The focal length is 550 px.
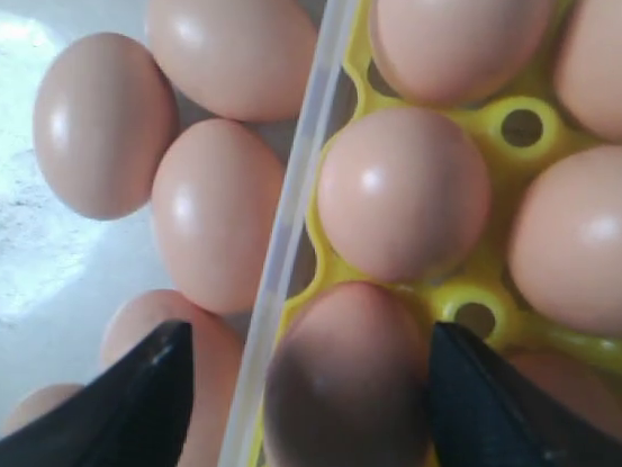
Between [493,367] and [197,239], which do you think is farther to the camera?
[197,239]

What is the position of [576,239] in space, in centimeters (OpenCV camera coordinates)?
(5.0, 0.1, 10.4)

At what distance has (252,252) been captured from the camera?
15.2cm

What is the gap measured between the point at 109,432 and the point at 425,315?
7.2 centimetres

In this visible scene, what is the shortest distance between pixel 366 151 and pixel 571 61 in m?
0.045

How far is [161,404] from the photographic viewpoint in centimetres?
9.8

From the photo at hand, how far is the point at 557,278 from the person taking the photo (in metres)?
0.108

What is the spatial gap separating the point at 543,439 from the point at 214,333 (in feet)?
0.346

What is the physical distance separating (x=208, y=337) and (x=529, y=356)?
8.8 centimetres

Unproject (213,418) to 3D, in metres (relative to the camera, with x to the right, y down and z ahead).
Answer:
(-0.027, 0.050, 0.154)

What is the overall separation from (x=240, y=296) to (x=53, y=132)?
0.071 m

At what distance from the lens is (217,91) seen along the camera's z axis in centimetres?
15.7

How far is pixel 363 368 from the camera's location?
113mm

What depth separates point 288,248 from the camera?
0.148 m

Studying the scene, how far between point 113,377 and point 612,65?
0.344ft

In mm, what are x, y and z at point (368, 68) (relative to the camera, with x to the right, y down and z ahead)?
(14, -39, 131)

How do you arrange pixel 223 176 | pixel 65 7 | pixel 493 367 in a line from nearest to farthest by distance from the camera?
pixel 493 367 → pixel 223 176 → pixel 65 7

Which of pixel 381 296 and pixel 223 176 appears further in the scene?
pixel 223 176

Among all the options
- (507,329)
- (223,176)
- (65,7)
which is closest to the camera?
(507,329)

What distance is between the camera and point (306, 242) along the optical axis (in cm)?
14.6

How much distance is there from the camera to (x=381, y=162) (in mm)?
110

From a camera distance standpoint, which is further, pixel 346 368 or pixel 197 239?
pixel 197 239

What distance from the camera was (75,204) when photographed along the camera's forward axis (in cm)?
16.6
